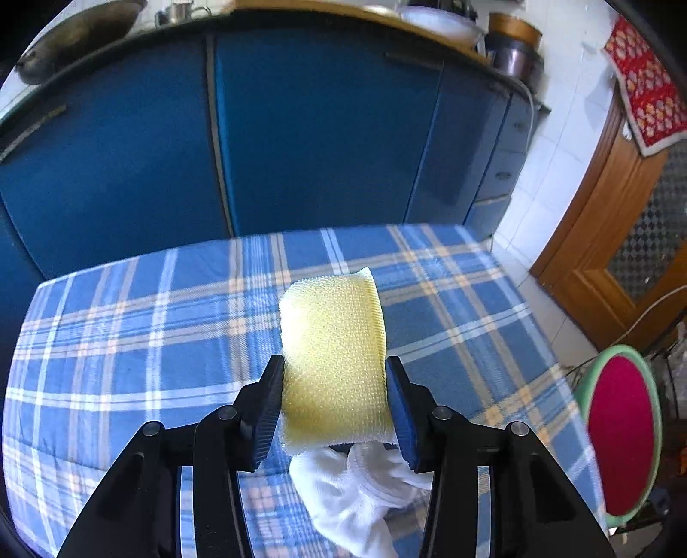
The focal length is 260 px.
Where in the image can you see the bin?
(618, 434)

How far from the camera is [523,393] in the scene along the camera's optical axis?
0.152 metres

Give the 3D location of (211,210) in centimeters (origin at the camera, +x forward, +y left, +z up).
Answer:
(38.8, 21.0, 13.8)

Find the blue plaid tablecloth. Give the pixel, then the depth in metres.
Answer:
[129,344], 0.155 metres

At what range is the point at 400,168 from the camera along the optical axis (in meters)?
0.553

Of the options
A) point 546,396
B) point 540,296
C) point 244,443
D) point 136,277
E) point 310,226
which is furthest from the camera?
point 540,296

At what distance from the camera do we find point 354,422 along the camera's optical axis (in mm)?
101

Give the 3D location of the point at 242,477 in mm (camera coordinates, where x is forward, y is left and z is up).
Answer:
(113, 52, -102)

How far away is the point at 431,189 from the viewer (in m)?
0.678

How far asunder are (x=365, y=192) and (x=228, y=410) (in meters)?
0.553

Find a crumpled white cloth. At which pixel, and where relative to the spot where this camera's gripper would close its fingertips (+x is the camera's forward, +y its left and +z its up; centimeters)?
(357, 485), offset (-4.1, -0.8, -4.6)

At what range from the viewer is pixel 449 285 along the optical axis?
21.5 cm

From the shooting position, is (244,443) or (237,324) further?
(237,324)

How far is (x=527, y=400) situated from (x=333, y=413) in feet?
0.502

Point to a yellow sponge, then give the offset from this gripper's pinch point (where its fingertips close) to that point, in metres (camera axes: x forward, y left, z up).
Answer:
[333,356], offset (-0.019, 0.002, 0.008)

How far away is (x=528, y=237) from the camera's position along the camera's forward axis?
104.6 cm

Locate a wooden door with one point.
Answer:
(623, 236)

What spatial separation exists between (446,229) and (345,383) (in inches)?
8.95

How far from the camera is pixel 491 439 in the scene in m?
0.064

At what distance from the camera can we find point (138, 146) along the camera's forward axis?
0.795 feet

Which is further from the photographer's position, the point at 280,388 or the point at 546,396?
the point at 546,396
